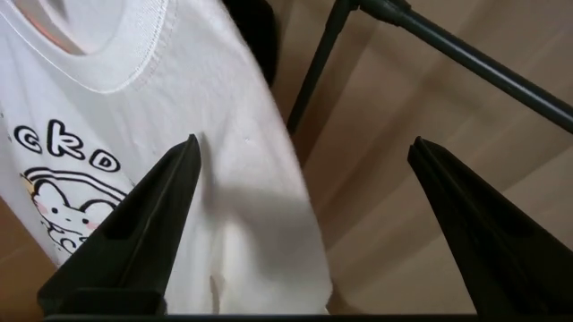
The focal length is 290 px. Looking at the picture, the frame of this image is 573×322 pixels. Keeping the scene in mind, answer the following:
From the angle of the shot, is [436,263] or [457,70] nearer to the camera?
[457,70]

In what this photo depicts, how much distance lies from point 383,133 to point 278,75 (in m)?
0.320

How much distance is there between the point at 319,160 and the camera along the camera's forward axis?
2.847ft

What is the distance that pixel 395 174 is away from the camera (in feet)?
2.321

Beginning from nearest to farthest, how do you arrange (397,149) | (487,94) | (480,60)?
1. (480,60)
2. (487,94)
3. (397,149)

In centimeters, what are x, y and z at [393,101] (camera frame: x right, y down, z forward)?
(23.4, -12.6, 61.5)

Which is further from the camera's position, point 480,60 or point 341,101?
point 341,101

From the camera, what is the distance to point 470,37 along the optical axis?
1.520ft

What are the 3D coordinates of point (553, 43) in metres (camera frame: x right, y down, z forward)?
(0.386, -0.168, 0.407)

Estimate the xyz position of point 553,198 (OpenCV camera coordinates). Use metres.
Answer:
(0.481, 0.067, 0.506)

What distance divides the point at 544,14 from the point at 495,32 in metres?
0.057

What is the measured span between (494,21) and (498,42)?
3.3 cm

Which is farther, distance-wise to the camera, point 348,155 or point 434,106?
point 348,155

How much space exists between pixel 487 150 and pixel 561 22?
0.224 metres

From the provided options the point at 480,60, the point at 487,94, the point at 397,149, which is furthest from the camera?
the point at 397,149

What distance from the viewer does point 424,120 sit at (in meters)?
0.589

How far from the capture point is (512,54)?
1.448ft

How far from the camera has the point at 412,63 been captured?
0.547 meters

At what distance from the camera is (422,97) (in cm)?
57.0

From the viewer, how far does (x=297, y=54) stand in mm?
704

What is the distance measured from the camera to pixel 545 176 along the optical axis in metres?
0.496

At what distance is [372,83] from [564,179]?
0.374 m

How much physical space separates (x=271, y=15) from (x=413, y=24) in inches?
18.71
